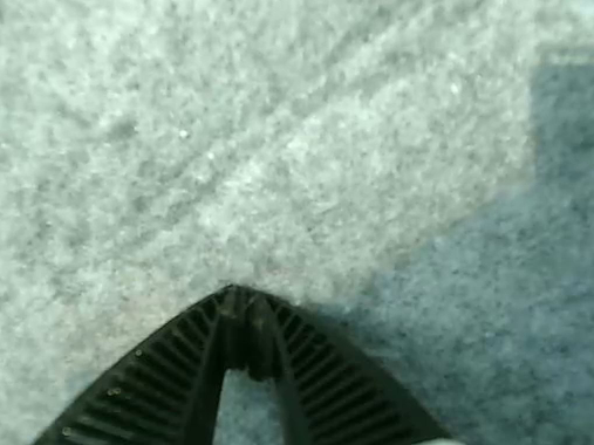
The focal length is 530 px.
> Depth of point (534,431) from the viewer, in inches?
~5.6 inches
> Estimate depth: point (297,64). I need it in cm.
~12.5 centimetres
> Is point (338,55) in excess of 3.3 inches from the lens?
yep
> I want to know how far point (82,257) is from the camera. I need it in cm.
~14.7 centimetres
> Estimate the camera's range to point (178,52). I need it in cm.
~12.7 centimetres
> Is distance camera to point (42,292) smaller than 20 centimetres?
yep
